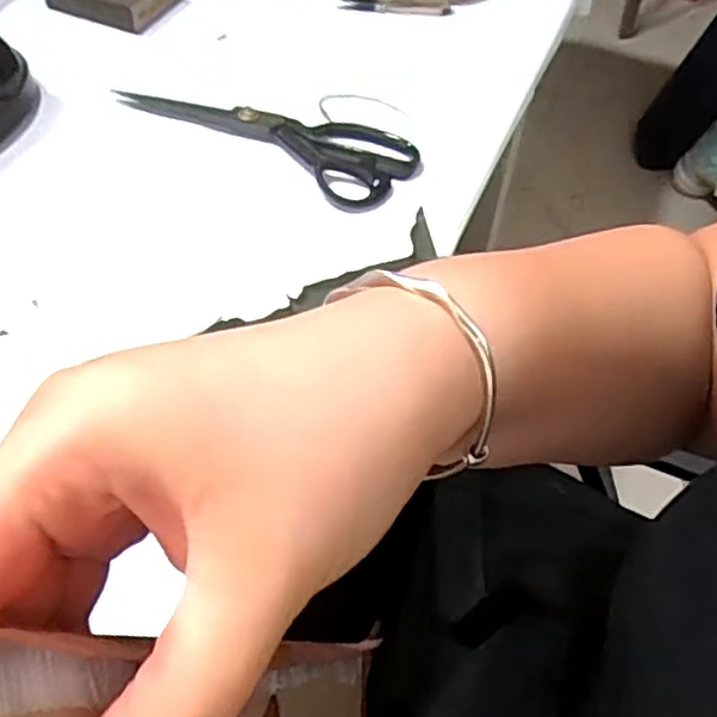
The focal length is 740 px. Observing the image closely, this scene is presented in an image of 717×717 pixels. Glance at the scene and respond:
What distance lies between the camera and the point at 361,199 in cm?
52.9

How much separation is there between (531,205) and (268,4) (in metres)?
0.965

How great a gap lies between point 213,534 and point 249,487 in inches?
0.46

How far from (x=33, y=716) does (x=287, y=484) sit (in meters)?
0.067

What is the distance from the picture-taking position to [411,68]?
773 mm

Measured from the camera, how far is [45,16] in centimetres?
68.2

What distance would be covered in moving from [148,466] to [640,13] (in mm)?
2256

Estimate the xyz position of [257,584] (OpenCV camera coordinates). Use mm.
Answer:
(-21, 46, 150)

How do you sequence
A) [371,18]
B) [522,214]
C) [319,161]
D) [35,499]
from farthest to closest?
[522,214] > [371,18] > [319,161] > [35,499]

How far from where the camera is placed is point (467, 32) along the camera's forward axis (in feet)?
2.406

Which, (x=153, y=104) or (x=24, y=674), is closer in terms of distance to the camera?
(x=24, y=674)

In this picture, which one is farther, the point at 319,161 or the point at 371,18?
the point at 371,18

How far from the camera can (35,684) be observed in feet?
0.483

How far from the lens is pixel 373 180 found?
0.526 meters

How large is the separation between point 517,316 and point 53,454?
131 millimetres

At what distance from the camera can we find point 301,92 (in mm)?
812

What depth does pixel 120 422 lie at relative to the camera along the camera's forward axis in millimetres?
147

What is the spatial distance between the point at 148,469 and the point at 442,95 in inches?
29.77

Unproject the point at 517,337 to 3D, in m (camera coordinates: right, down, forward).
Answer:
(0.046, -0.006, 0.213)

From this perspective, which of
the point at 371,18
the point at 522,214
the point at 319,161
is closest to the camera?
the point at 319,161

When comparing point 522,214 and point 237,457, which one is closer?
point 237,457

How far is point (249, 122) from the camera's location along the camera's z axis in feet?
1.848

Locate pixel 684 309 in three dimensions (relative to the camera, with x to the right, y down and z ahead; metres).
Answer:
(0.130, -0.020, 0.294)
